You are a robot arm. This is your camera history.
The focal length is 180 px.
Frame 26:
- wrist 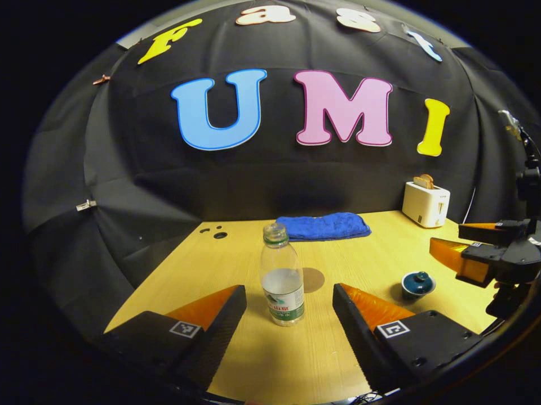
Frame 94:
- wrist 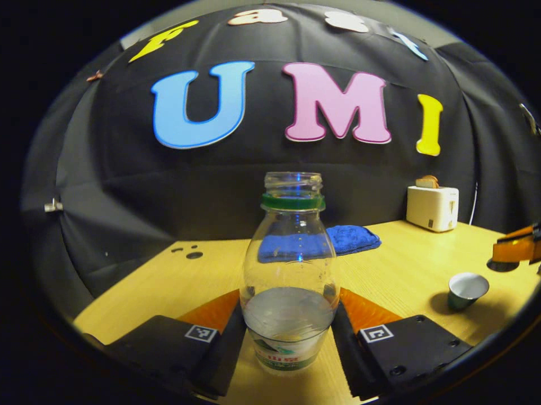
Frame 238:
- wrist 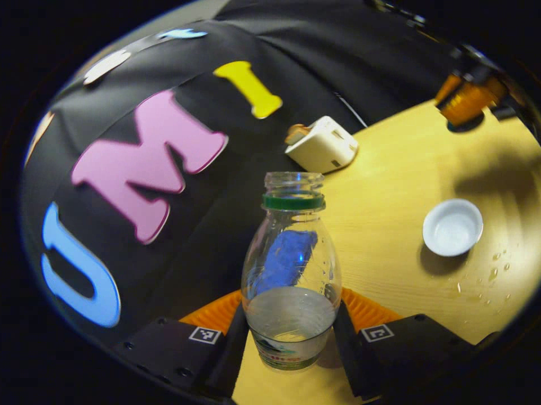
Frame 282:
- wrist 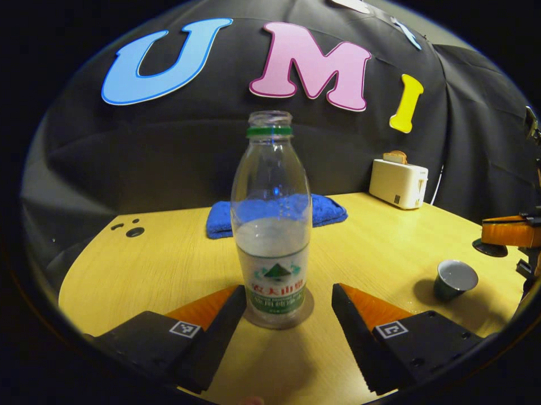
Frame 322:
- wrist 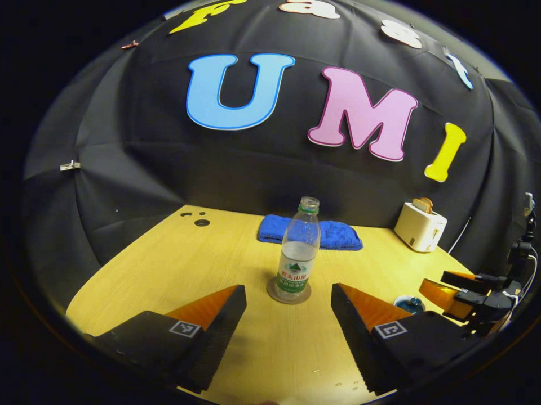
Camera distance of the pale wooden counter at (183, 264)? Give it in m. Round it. Roughly 0.37 meters.
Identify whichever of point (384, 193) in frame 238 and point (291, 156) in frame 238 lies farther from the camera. Point (291, 156) in frame 238 is further.
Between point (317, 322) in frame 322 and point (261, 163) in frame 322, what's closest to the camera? Point (317, 322) in frame 322 is closer to the camera.
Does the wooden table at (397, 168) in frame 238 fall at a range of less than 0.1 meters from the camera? Nope
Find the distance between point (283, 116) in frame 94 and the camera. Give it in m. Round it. About 0.43 meters.
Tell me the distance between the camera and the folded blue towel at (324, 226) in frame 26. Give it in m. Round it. That's 0.58 meters.
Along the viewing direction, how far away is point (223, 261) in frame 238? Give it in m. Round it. 0.42 meters from the camera.
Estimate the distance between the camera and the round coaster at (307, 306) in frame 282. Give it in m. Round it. 0.19 meters, roughly.
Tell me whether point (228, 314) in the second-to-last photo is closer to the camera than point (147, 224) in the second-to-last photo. Yep
